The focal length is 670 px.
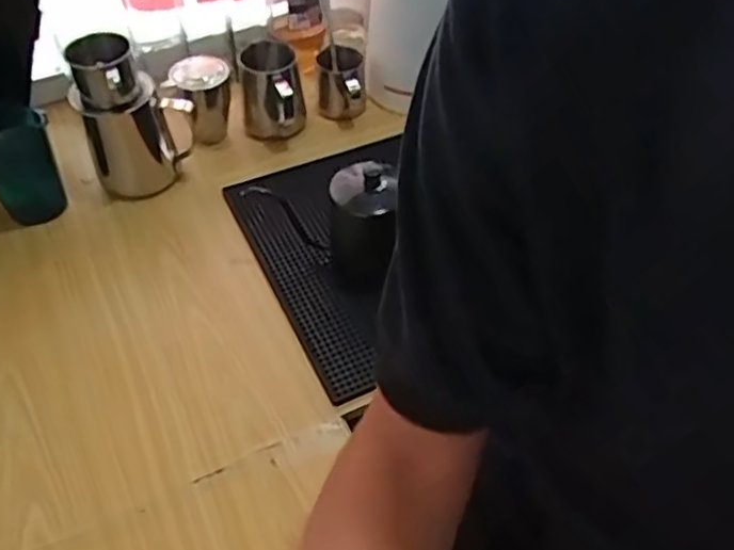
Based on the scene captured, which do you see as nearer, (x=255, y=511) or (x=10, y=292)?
(x=255, y=511)

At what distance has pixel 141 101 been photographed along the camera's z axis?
667 millimetres

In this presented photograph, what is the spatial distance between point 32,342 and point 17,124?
0.229 metres

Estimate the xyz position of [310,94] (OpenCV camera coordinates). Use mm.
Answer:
(-77, -247, 920)

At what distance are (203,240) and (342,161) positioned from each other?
0.184 meters

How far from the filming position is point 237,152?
0.775 metres

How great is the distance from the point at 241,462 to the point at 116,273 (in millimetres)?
261

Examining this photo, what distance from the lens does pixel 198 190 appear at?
74.0cm

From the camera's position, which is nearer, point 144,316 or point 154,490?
point 154,490

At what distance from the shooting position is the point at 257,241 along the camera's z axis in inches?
27.72

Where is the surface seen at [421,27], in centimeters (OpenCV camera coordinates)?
(6.2, -28.2, 76.8)

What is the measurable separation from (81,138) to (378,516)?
590 millimetres

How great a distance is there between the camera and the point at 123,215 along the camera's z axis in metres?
0.712

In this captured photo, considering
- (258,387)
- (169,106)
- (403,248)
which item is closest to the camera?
(403,248)

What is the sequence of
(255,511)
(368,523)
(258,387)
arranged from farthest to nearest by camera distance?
(258,387) → (255,511) → (368,523)

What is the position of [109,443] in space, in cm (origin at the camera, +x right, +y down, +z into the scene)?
(-21.8, 14.3, 57.1)

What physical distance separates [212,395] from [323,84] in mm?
390

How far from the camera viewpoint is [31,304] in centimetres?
66.5

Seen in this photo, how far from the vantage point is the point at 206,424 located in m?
0.582

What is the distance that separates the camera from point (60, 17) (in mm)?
769

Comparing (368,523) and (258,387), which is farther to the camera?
(258,387)

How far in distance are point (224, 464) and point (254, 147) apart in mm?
387

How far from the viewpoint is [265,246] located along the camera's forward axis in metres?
0.702
